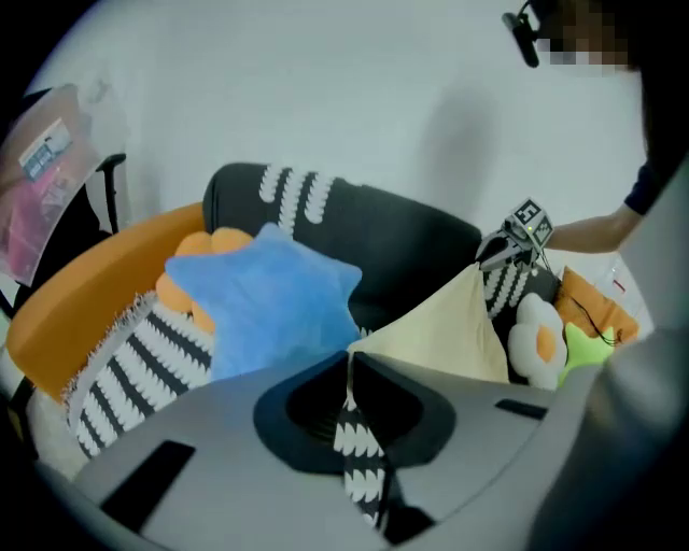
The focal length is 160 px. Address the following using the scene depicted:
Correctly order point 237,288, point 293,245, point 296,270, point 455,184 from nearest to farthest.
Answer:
point 237,288 → point 296,270 → point 293,245 → point 455,184

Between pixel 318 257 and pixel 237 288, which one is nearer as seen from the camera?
pixel 237 288

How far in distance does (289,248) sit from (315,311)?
11.1 centimetres

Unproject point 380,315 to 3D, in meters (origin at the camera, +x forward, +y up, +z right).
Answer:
(0.392, -0.102, 0.083)

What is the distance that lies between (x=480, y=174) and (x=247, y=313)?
1.928 feet

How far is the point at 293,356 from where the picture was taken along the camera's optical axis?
7.40 inches

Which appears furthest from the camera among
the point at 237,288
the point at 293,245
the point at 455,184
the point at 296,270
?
the point at 455,184

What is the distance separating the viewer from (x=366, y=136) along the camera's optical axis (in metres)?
0.323

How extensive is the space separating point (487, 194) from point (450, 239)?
0.612ft

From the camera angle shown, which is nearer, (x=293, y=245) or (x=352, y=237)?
(x=293, y=245)

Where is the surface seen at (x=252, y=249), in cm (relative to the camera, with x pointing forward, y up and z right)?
(22.6, 3.9, -14.4)

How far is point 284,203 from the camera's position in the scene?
0.354 meters

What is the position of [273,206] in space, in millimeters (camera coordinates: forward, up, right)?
(354, 165, -175)

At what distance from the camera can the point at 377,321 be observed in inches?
14.78

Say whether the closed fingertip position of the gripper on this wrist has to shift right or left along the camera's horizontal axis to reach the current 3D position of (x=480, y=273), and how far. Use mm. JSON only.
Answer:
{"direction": "right", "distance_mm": 298}

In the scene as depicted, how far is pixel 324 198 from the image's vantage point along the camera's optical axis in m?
0.354

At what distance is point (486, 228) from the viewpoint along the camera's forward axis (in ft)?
1.266

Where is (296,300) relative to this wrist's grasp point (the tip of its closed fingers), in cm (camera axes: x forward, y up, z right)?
(9.0, 2.0, -7.2)

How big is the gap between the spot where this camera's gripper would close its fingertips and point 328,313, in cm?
12.2

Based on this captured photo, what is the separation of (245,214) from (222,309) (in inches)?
11.33

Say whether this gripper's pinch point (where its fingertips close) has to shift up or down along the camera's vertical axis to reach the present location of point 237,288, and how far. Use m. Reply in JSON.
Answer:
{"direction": "up", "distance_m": 0.035}

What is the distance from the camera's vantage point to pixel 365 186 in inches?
14.15

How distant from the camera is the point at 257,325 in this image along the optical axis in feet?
0.563

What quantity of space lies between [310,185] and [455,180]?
1.218ft

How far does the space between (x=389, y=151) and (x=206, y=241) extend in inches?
19.58

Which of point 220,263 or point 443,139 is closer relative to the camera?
point 220,263

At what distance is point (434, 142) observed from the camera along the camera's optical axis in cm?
30.5
